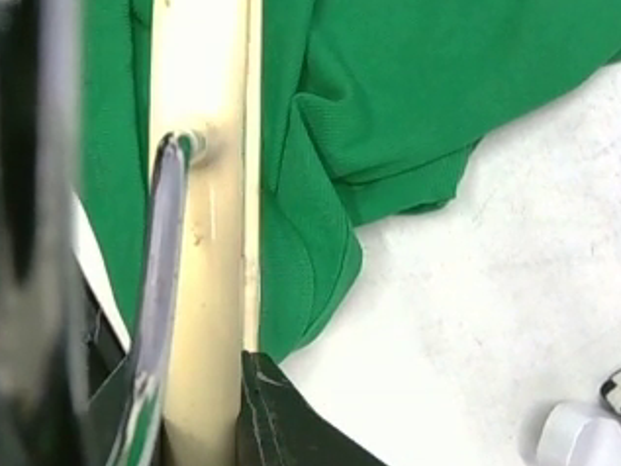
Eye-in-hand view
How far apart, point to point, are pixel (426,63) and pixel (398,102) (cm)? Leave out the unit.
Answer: 2.0
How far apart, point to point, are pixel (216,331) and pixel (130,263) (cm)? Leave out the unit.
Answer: 24.4
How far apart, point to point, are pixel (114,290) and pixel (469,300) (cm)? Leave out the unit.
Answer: 15.9
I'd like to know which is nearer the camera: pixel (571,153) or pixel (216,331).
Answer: pixel (216,331)
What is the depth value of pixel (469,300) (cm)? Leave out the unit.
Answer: 35.5
